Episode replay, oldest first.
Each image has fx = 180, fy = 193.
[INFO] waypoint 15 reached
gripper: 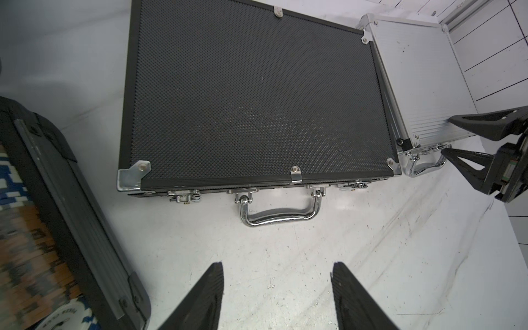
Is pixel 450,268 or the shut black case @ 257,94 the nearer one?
The shut black case @ 257,94

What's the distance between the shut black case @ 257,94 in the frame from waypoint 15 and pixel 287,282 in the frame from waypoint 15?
About 20.4 centimetres

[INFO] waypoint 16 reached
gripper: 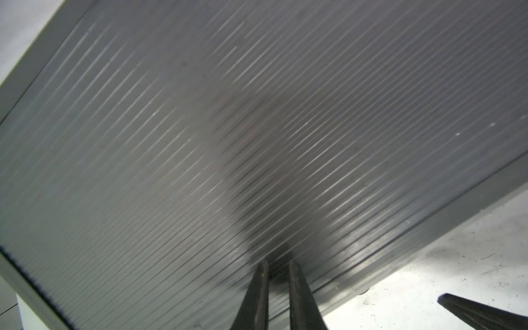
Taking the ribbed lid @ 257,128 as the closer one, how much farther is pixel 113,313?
About 2.9 centimetres

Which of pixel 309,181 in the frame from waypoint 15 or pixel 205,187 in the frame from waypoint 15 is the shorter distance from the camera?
Pixel 205,187 in the frame from waypoint 15

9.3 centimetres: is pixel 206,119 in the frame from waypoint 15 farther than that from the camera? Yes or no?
Yes

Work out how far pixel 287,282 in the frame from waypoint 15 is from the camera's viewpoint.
About 21.9 centimetres

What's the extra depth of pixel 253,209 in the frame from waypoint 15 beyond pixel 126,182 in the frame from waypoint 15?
About 8.3 centimetres

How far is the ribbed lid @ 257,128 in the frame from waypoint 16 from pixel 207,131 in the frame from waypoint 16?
About 2.5 centimetres

